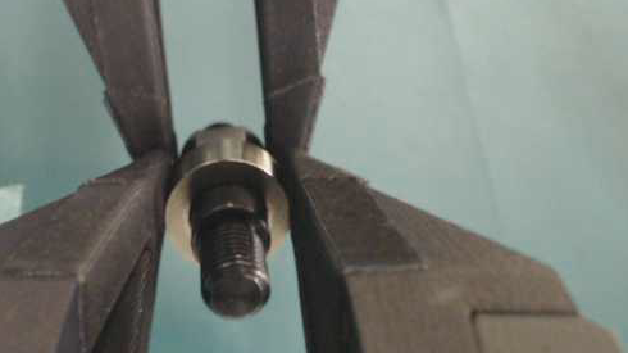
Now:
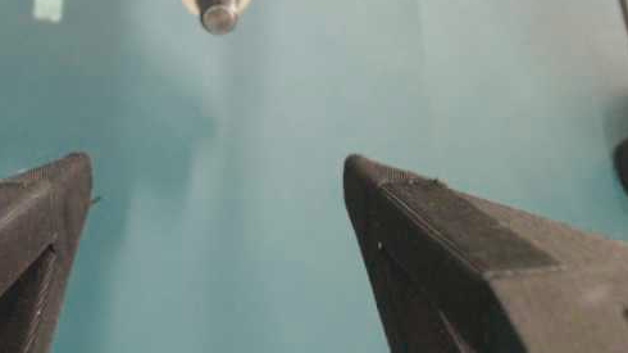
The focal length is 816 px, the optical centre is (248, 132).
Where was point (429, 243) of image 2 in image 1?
on the gripper
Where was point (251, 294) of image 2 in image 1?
out of view
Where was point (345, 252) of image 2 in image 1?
out of view
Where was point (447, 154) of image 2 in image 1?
hidden
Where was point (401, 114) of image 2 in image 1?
hidden
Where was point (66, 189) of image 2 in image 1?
on the gripper
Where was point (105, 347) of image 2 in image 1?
out of view
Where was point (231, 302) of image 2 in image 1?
out of view
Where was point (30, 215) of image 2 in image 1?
on the gripper
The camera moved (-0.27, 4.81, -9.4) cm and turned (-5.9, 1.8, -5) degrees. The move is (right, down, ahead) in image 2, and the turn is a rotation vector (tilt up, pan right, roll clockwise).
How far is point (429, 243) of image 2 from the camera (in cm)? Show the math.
In image 1: it moves with the camera, so can't triangulate
Estimated depth: about 10.4 cm
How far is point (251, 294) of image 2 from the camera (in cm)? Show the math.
In image 1: out of view, so can't triangulate
Estimated depth: about 33.4 cm
